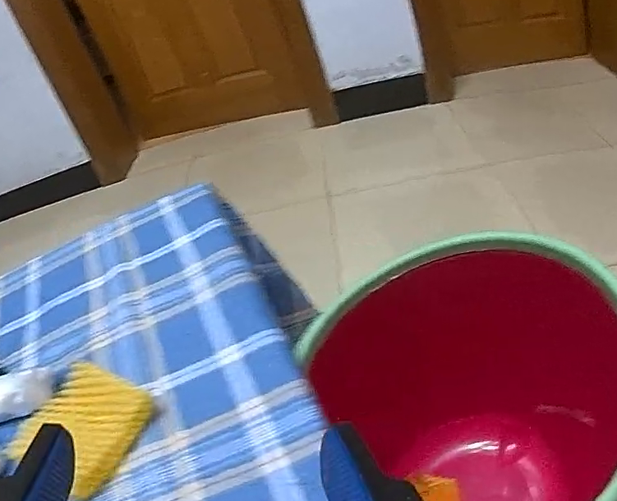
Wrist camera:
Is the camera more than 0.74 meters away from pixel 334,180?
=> Yes
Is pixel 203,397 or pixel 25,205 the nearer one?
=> Pixel 203,397
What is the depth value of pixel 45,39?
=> Approx. 1.58 meters
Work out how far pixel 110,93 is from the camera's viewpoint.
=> Approx. 1.99 meters
